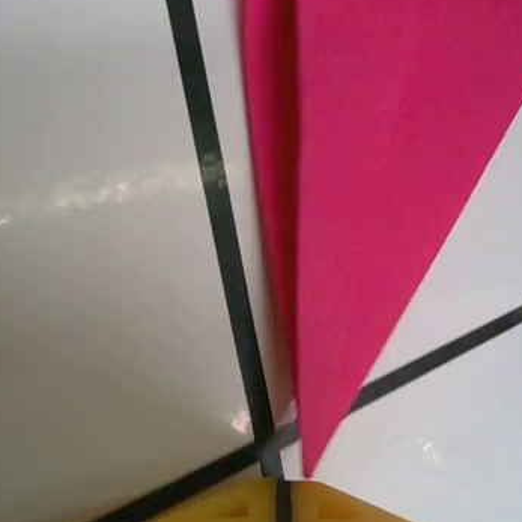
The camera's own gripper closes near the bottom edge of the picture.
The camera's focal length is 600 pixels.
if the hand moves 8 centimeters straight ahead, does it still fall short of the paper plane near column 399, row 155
no
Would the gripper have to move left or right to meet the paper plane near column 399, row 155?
right
